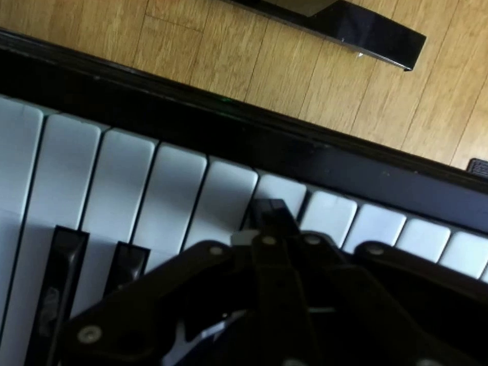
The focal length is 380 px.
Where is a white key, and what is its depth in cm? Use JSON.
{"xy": [279, 187], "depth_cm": 16.8}
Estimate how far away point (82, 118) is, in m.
0.18
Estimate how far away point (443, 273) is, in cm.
10.8
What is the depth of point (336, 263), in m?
0.11
